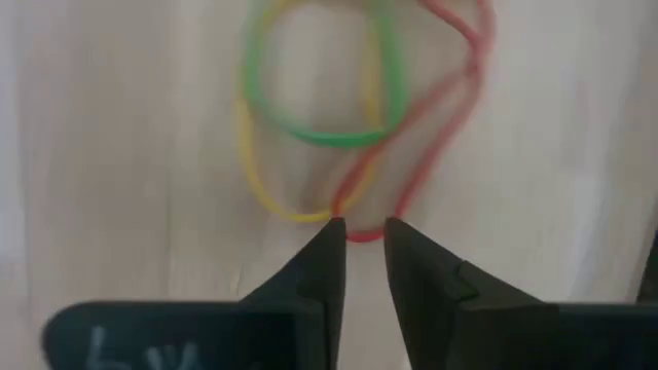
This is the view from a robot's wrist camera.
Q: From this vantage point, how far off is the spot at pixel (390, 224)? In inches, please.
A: 4.0 in
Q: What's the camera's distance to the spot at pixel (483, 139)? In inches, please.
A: 4.7 in
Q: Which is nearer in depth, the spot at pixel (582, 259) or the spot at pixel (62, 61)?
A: the spot at pixel (62, 61)
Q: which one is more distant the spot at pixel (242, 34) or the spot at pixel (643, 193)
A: the spot at pixel (643, 193)
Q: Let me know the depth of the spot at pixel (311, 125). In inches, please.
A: 4.5 in
